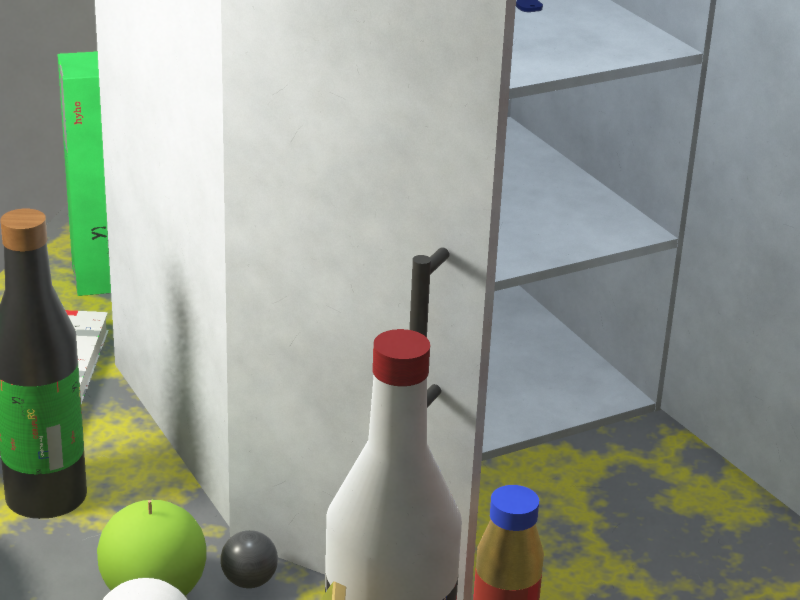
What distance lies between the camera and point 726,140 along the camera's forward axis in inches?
48.84

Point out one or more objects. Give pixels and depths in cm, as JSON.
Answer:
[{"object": "bottle", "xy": [37, 380], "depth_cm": 117.9}, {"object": "ball", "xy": [249, 559], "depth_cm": 115.7}]

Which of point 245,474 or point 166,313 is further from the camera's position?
point 166,313

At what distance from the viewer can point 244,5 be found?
1.010 m

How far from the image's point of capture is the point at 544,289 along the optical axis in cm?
150.9

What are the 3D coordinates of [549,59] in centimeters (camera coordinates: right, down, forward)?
(10.7, -17.2, 121.3)

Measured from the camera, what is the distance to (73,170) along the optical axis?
4.774ft

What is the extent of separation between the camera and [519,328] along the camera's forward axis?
1482mm

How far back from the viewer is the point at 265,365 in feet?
3.708

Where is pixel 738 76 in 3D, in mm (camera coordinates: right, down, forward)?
(242, -160, 1213)

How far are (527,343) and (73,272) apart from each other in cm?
42.2

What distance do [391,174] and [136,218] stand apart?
1.087 ft

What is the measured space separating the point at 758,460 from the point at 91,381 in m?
0.541

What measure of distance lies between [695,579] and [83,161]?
0.627 m

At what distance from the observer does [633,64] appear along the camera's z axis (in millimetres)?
1211

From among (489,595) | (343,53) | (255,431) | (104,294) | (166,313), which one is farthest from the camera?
(104,294)

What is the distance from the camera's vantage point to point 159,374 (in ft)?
4.313

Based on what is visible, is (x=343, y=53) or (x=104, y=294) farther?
(x=104, y=294)
